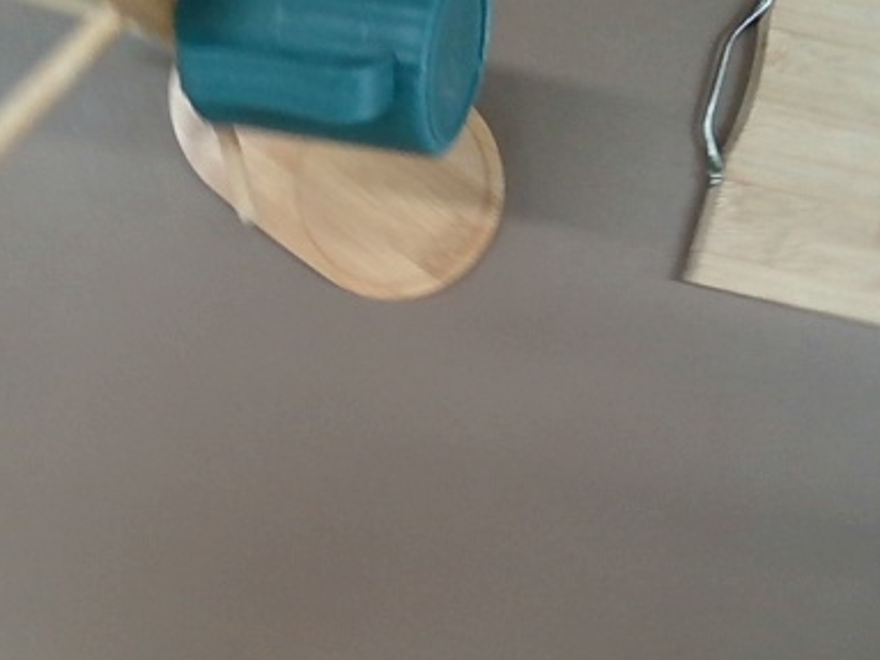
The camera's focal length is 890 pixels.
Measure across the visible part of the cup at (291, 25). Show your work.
Actual size ~ 11.8 cm
Opposite edges: (178, 10), (486, 51)
Size in the image = sqrt((486 - 178)**2 + (51 - 10)**2) = 311 px
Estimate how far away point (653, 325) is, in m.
0.58
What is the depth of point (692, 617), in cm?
63.5
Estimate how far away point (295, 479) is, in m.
0.61
